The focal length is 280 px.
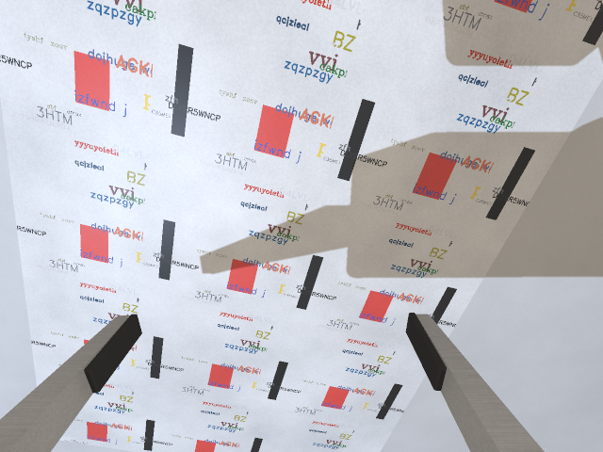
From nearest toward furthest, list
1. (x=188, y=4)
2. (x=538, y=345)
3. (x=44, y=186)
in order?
(x=188, y=4) → (x=44, y=186) → (x=538, y=345)

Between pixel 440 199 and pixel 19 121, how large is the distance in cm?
16.8

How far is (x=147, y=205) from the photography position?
118mm

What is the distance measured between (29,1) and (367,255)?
15.2cm

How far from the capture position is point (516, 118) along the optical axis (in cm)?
10.5

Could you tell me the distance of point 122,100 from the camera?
0.10 m

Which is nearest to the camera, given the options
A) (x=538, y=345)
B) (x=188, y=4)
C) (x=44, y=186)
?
(x=188, y=4)

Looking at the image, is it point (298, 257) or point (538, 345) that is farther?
point (538, 345)

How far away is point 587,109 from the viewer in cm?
10.4

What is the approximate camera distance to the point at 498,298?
13.6cm

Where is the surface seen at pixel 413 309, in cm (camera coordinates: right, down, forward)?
(5.5, 4.1, 13.8)

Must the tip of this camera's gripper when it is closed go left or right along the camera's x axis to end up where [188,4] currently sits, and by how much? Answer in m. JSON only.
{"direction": "left", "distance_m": 0.027}

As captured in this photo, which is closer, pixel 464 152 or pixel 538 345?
pixel 464 152

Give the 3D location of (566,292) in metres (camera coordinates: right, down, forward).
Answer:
(0.128, 0.032, 0.134)

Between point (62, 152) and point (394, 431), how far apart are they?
0.23 metres

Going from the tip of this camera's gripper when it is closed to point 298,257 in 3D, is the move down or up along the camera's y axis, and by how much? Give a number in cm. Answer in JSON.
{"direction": "up", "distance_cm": 2.0}

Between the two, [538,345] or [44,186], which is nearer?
[44,186]

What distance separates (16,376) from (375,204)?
21.5 cm

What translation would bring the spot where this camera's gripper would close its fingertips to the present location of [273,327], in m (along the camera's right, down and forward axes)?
(-0.004, 0.017, 0.042)

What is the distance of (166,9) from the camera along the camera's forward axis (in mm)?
92

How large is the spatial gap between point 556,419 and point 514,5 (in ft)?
0.73

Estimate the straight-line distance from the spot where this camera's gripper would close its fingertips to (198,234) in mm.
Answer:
52

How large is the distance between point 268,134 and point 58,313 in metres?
0.14

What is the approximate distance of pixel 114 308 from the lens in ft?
0.45

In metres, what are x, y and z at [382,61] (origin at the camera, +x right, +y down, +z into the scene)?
(0.028, -0.058, 0.098)

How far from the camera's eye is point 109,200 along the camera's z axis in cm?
11.7

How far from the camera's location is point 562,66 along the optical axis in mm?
98
